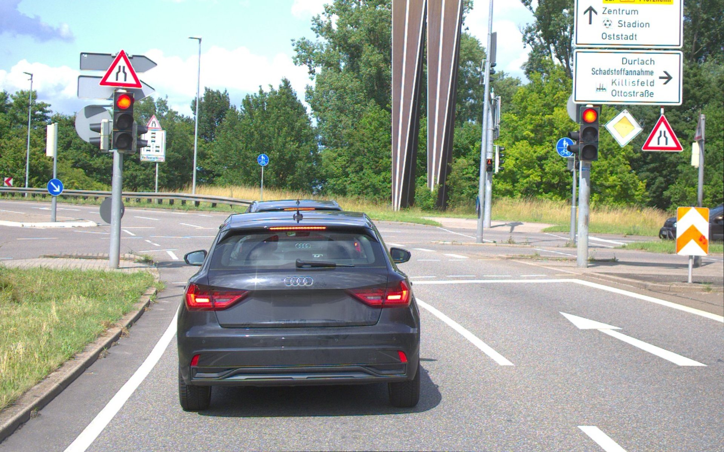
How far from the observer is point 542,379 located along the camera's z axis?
10.8 m

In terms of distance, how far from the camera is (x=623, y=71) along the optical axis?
2648 centimetres

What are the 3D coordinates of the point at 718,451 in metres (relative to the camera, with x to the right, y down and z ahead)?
(2.19, 1.40, 7.90)

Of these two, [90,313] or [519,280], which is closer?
[90,313]

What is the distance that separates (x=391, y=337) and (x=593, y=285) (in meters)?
12.9

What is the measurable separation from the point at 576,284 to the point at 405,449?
1347 cm

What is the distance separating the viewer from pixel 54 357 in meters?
10.9

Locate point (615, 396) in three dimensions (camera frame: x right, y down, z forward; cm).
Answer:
(197, 134, 994)

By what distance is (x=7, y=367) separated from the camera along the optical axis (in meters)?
10.3

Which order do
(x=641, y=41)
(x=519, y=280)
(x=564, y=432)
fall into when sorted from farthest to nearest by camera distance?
(x=641, y=41) > (x=519, y=280) > (x=564, y=432)

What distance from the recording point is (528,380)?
35.2ft

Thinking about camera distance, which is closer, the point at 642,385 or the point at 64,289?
the point at 642,385

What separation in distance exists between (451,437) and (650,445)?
1.25 metres

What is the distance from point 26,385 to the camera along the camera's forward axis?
9515mm

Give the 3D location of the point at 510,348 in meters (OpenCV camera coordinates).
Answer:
(1.50, 1.26, 12.85)

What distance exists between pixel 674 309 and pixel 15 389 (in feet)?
33.8

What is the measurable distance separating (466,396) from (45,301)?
784 centimetres

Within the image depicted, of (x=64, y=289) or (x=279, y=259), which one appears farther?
(x=64, y=289)

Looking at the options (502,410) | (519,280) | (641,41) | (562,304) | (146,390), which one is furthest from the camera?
(641,41)

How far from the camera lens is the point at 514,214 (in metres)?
61.2

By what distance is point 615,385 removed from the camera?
1068cm

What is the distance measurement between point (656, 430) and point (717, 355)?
4307 mm

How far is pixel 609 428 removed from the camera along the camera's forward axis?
862 centimetres
